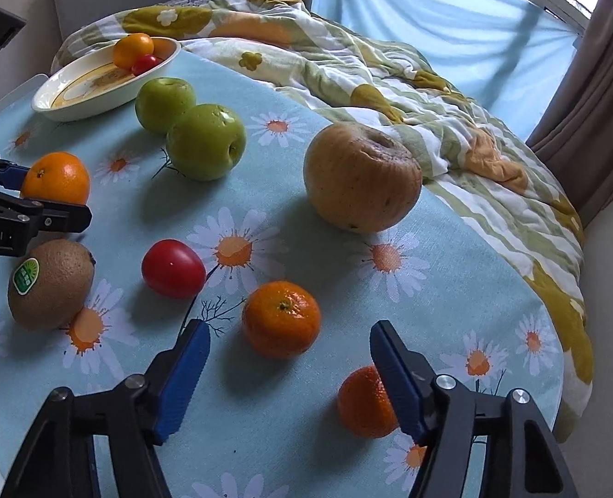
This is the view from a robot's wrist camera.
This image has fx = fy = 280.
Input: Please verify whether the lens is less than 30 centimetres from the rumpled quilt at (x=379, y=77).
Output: no
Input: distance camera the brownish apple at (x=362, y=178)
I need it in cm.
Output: 13.8 centimetres
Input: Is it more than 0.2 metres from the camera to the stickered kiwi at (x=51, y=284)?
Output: no
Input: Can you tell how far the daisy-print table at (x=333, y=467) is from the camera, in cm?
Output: 11.0 centimetres
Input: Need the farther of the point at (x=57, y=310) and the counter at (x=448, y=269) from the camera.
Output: the counter at (x=448, y=269)
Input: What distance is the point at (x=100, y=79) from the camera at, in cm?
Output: 24.6 centimetres
